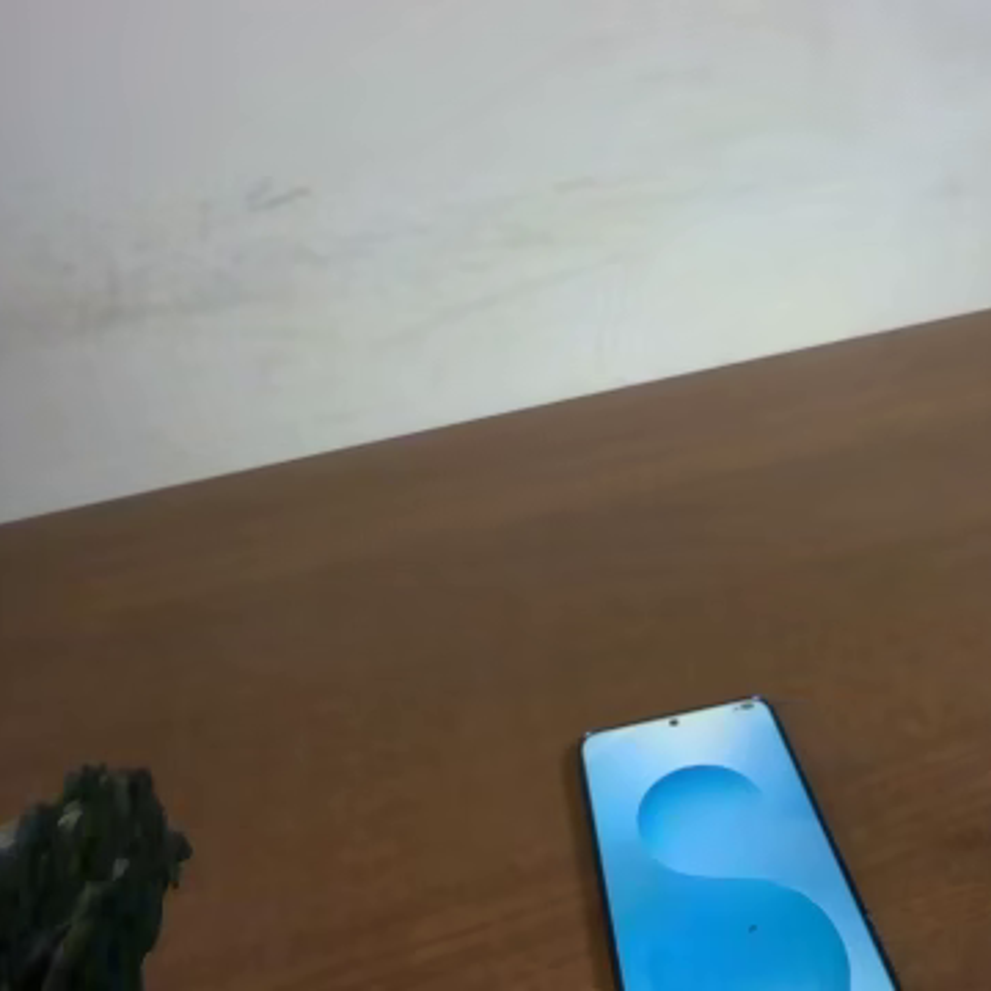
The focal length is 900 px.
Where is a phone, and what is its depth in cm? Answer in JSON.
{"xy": [736, 912], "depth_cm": 26.6}
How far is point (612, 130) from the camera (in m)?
0.557
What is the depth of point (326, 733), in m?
0.369
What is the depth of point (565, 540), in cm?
47.4
